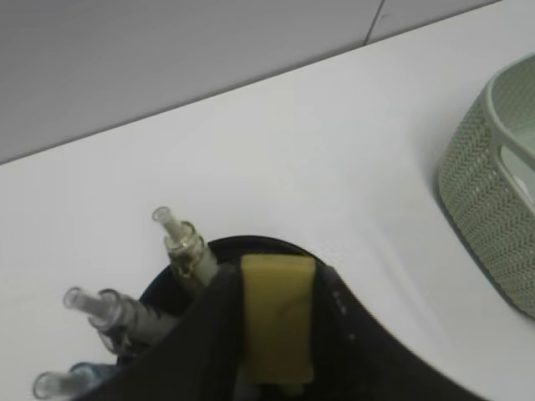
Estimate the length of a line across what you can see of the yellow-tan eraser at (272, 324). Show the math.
True span ≈ 1.7 cm
Opposite edges: (245, 324), (311, 324)
Apparent span = 311 − 245 = 66 px
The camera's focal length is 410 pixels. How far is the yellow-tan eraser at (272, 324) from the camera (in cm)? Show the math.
Distance from the camera = focal length × true span ÷ apparent span = 410 × 1.7 ÷ 66 = 10.6 cm
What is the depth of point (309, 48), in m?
0.316
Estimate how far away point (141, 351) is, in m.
0.115
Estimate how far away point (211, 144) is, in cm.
28.3
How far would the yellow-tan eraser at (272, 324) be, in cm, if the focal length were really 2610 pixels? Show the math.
Distance from the camera = focal length × true span ÷ apparent span = 2610 × 1.7 ÷ 66 = 67.2 cm
